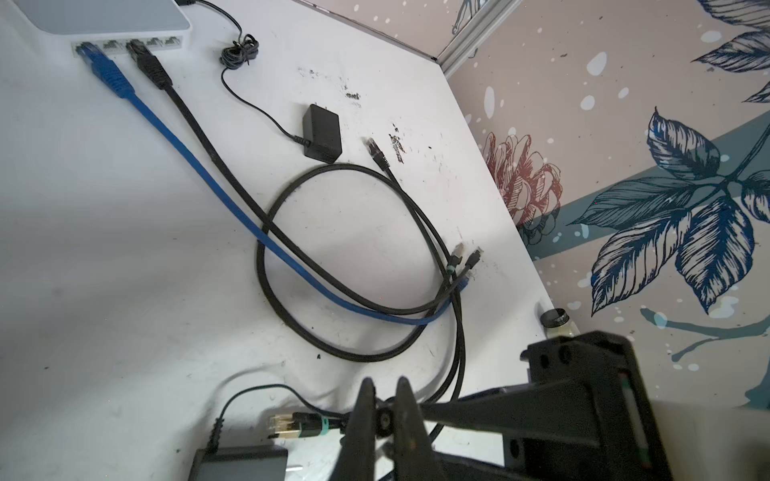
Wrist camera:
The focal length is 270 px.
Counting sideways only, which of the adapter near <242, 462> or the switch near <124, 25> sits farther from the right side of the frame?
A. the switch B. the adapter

A.

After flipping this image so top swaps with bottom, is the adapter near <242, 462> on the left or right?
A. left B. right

A.

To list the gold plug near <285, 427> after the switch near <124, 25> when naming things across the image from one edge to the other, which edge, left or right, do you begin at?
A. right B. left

B.

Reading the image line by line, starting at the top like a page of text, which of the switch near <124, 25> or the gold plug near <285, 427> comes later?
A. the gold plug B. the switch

A.

